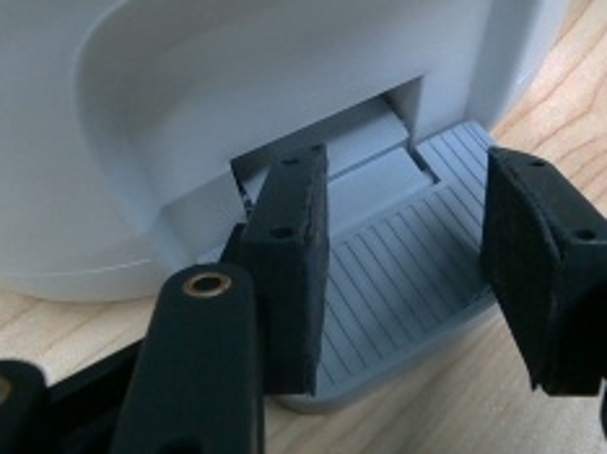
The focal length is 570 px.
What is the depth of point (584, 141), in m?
0.14
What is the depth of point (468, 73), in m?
0.12
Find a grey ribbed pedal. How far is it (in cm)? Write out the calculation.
Pixel: (408, 289)
Edges: (347, 231), (455, 336)
Size in the image = sqrt((455 - 347)^2 + (336 - 231)^2) = 151 px
Actual size ≈ 2.6 cm
Depth = focal length * actual size / size in the image = 570 * 2.6 / 151 = 9.8 cm
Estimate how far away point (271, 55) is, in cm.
8.3
